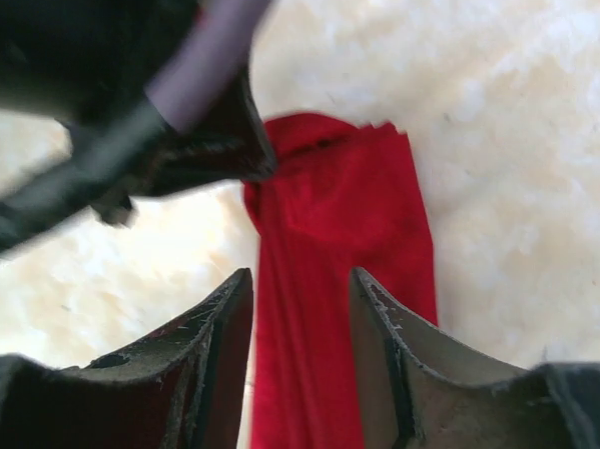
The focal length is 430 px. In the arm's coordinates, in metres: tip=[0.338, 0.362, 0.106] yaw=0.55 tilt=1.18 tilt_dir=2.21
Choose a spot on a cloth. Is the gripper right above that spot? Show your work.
Cloth: at (337, 211)
Going straight down, the gripper lands at: (333, 303)
Error right in the image ≈ 0.004 m
Error up in the image ≈ 0.045 m
Image right, in the arm's axes = (cos(yaw), sin(yaw)) = (cos(0.55), sin(0.55)) = (0.853, 0.523)
Image up, in the arm's axes = (-sin(yaw), cos(yaw)) = (-0.523, 0.853)
Move = error right × image right + error up × image up = 0.004 × (0.853, 0.523) + 0.045 × (-0.523, 0.853) = (-0.020, 0.040) m
Goal = tip + move = (0.338, 0.362) + (-0.020, 0.040) = (0.318, 0.402) m
Distance to move = √((-0.020)² + 0.040²) = 0.045 m
Lined up (within 0.02 m)? 0.045 ≥ 0.02, so no
